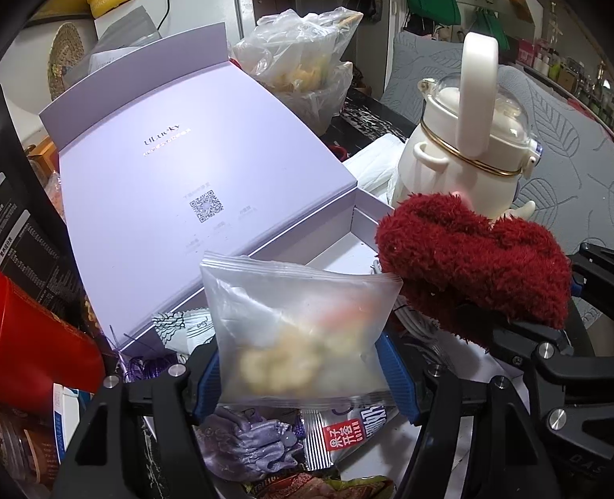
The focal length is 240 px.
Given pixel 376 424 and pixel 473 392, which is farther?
pixel 376 424

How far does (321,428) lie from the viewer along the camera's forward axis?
0.294 feet

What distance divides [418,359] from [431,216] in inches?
2.40

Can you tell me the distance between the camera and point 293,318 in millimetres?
94

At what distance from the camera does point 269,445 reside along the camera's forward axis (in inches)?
3.11

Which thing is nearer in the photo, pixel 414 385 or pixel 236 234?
pixel 414 385

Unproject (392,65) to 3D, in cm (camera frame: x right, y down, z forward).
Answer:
(29.3, -63.1, 61.3)

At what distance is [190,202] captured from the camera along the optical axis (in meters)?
0.152

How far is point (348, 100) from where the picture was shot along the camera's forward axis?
0.474m

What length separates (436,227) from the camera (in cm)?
9.4

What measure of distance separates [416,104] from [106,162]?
2.503 feet

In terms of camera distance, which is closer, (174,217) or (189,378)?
(189,378)

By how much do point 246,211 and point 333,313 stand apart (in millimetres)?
97

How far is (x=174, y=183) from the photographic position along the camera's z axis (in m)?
0.154

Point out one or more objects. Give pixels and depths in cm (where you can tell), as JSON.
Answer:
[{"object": "crumpled lilac pouch", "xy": [250, 445], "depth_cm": 7.8}, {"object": "red label", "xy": [345, 434], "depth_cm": 8.8}, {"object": "pale lilac cardboard gift box", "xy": [345, 244], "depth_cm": 22.2}, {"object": "red container", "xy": [37, 343]}, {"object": "red roll", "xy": [475, 264], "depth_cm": 7.2}]

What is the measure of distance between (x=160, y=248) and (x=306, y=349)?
0.377 feet

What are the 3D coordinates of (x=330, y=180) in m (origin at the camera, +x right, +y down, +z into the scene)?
(0.018, -0.054, 0.184)

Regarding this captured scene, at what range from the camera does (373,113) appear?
424 millimetres
